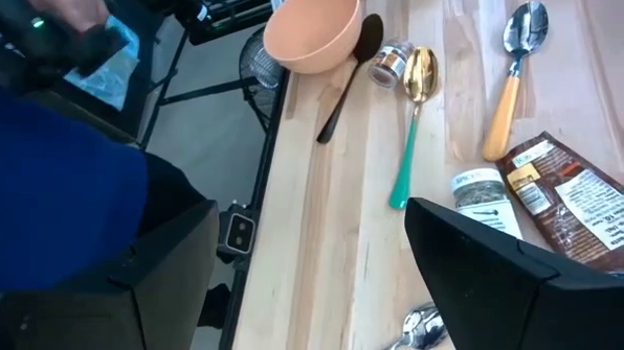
A time-of-flight sensor at the camera times light round trips. Which gives the longer round trip: the spice jar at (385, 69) or the brown food packet at (572, 197)?

The spice jar.

A tight bounding box around the spice jar must grow to also include the brown food packet at (572, 197). Which side edge has to be pushed outward, the right or left one?

Right.

To shift the view from the brown food packet at (572, 197) toward the spice jar, should the camera pan right or left?

Left.

Suppose the arm on whichever side of the frame is closer handles the handle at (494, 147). Is that the left-side arm?

No.

Splitting the photo down the middle, which half would be wrong to throw away if the handle is needed, left or right?

Right.

If this photo were converted to a disparity image with closer points shown lighter, which would be darker, the spice jar or the brown food packet at (572, 197)?

The spice jar.

